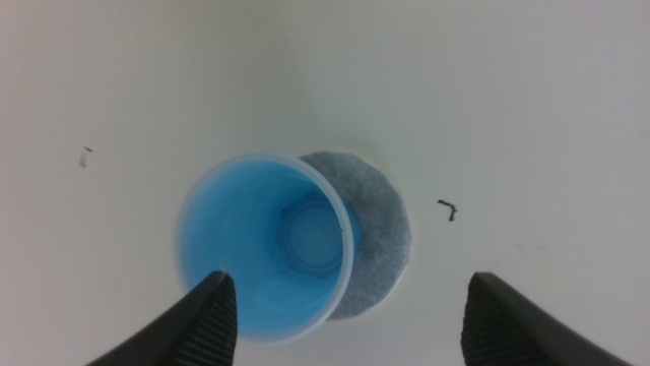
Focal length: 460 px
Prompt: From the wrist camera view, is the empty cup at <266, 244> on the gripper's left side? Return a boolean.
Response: true

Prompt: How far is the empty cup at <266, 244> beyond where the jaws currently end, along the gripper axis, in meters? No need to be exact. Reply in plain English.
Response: Along the gripper's pointing direction, the empty cup at <266, 244> lies ahead of the fingertips by 0.12 meters.

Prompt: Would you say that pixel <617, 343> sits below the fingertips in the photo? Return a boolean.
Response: True.

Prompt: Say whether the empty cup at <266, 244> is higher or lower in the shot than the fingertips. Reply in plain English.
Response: The empty cup at <266, 244> is higher in the shot.

